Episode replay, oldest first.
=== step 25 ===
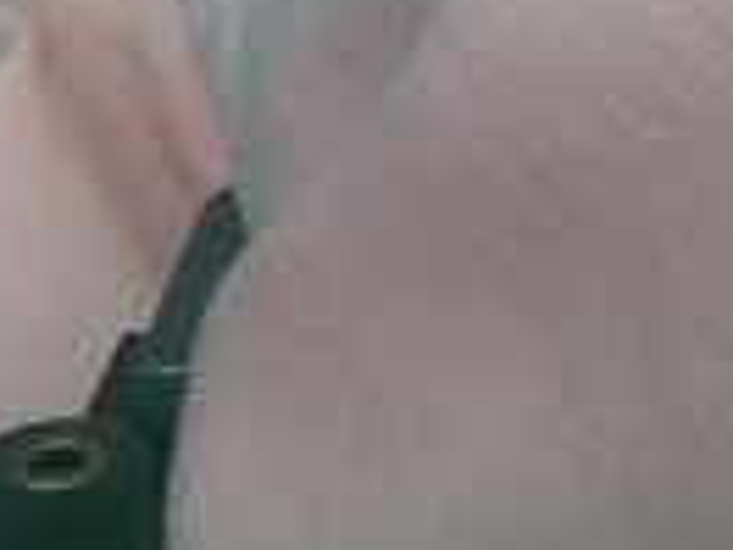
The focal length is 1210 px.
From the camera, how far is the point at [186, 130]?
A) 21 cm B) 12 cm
B) 12 cm
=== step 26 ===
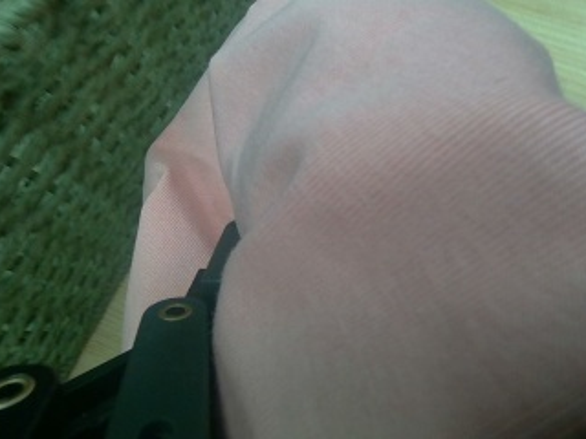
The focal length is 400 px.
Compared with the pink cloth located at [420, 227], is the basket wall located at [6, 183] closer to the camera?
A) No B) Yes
A) No
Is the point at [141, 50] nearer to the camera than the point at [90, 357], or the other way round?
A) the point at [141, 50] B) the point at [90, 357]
A) the point at [141, 50]
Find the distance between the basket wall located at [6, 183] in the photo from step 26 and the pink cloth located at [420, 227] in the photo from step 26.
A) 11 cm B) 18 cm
A) 11 cm
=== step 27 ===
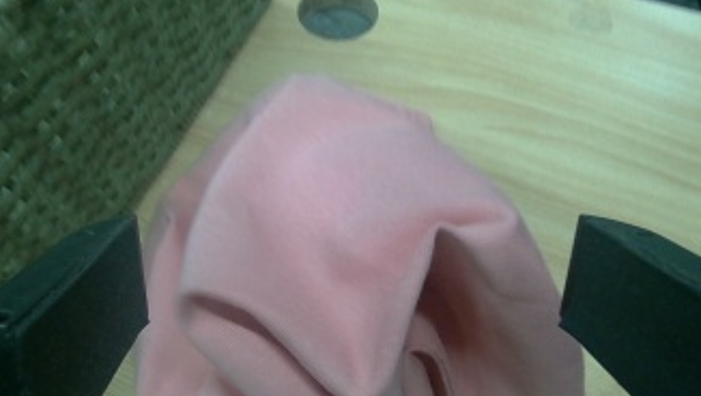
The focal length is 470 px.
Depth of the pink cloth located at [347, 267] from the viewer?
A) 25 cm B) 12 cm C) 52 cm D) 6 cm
B) 12 cm
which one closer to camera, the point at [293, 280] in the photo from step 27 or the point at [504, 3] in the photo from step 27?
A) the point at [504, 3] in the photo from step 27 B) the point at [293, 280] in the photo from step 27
B) the point at [293, 280] in the photo from step 27
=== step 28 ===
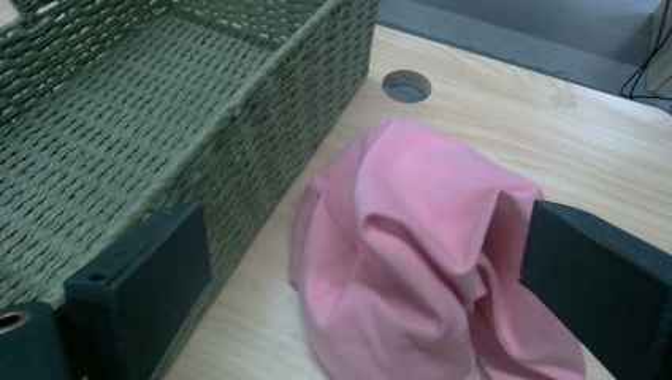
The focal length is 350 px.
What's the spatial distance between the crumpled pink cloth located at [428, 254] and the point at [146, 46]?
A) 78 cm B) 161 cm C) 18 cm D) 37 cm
D) 37 cm
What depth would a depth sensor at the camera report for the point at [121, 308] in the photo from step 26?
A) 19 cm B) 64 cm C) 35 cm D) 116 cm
A) 19 cm
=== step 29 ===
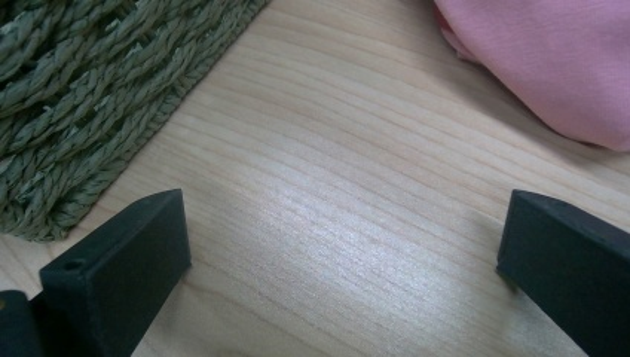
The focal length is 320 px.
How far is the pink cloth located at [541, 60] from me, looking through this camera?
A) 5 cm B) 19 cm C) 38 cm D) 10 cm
D) 10 cm
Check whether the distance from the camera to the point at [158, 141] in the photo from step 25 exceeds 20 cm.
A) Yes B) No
B) No
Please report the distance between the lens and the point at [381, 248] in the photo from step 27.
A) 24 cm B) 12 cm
B) 12 cm
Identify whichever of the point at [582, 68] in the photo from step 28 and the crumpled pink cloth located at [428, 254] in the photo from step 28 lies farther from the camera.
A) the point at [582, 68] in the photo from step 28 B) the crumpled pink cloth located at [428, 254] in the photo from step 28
A) the point at [582, 68] in the photo from step 28
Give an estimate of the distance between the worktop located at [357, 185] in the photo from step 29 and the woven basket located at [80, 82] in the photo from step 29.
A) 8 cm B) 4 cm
A) 8 cm
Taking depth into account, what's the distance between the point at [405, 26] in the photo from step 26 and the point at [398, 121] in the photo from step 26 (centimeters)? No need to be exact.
3 cm.
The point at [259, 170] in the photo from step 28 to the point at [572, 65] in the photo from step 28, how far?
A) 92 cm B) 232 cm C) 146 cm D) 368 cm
C) 146 cm
